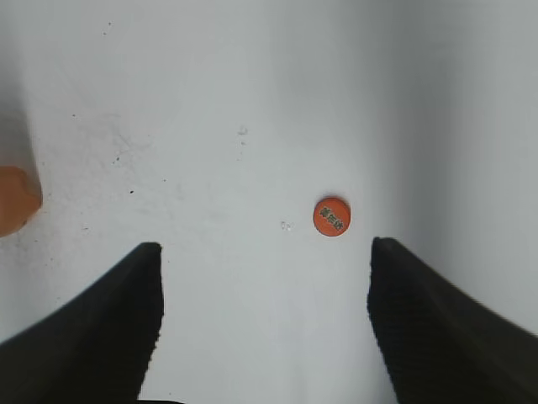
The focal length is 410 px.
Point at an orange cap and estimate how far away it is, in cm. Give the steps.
Pixel: (331, 212)
Opposite edges: (332, 197), (332, 236)
Span in pixels = 236 − 197 = 39 px
True span ≈ 3.1 cm
Distance = focal length × true span / span in pixels = 410 × 3.1 / 39 = 32.6 cm
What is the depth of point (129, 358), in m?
0.10
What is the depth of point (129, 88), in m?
0.34
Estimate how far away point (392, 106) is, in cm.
30.9
